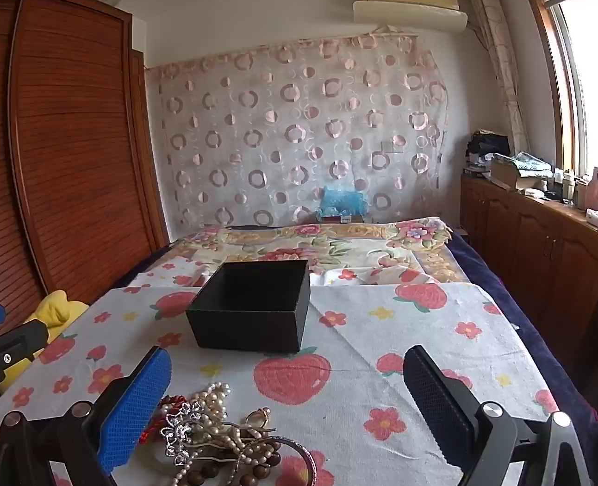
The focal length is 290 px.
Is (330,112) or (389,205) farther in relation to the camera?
(389,205)

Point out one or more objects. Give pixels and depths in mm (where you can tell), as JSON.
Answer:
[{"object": "open black box", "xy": [252, 310]}, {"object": "thin bangle", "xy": [285, 476]}, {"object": "floral cloth", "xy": [405, 328], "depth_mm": 319}, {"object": "pearl strand", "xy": [215, 398]}]

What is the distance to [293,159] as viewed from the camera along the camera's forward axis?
6.953ft

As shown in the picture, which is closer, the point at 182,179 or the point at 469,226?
the point at 469,226

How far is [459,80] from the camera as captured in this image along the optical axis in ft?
5.630

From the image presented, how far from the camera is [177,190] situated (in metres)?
2.266

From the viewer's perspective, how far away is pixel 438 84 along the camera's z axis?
1755mm

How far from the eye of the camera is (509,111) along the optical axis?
1450 mm

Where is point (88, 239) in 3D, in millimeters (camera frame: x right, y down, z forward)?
(-846, -33, 922)

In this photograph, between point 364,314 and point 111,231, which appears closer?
point 364,314

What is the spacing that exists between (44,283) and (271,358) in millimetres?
919

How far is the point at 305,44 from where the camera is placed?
1786 millimetres

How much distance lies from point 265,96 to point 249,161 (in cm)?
53.8

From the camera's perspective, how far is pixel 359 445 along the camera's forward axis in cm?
18.4

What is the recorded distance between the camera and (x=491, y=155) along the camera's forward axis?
5.371 feet

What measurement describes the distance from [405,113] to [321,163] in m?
0.762

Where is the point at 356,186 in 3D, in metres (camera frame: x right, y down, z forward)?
(0.442, -0.439, 2.158)

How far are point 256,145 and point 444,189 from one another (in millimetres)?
1509
